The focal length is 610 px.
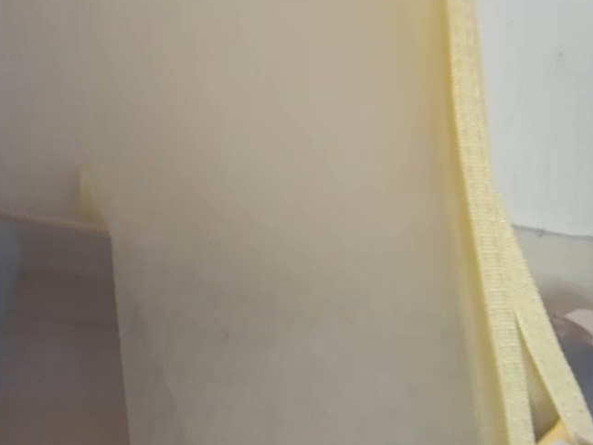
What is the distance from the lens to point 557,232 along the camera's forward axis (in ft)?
0.869

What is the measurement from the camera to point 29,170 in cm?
13.4

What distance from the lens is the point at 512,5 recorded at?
241 millimetres

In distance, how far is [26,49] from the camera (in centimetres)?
13.1

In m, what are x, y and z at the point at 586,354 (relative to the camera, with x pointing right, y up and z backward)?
(0.098, -0.041, -0.260)

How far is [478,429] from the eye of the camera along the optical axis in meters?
0.215

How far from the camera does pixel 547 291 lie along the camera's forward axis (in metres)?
0.261

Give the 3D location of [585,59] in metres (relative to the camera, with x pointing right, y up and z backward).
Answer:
(0.108, 0.062, -0.270)

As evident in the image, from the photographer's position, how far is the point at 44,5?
0.132 m

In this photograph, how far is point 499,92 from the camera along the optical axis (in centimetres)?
24.0

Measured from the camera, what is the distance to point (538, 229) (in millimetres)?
258
